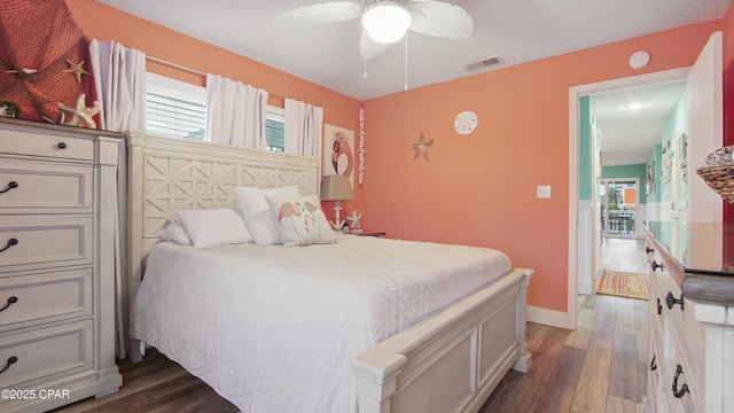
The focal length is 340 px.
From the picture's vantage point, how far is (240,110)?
310 cm

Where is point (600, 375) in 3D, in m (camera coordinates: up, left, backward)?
(-1.08, -1.50, -2.19)

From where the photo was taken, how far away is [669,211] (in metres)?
4.84

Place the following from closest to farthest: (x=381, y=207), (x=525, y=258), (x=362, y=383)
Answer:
(x=362, y=383)
(x=525, y=258)
(x=381, y=207)

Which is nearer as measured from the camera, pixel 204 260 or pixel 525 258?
pixel 204 260

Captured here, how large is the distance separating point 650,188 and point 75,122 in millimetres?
11359

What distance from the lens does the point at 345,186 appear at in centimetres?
385

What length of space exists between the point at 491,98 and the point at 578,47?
825mm

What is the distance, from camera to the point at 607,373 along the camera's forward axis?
2.22m

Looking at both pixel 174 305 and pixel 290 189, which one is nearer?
pixel 174 305

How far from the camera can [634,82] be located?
2.77 meters

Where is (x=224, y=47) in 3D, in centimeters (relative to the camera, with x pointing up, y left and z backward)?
(141, 127, -304)

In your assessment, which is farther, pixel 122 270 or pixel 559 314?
pixel 559 314

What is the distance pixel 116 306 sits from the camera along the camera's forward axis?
2.21 meters

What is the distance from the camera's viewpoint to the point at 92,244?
1.85m

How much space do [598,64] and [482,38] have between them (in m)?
1.05

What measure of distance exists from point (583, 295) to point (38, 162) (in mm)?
5045

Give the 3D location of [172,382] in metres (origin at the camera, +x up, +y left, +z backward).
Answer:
(-1.05, 1.16, -2.03)

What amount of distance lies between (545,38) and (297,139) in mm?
2452

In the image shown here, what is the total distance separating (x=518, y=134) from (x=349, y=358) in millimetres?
2949

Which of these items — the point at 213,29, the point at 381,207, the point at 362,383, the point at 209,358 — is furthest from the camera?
the point at 381,207

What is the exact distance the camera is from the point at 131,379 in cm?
205

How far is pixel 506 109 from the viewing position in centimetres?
342
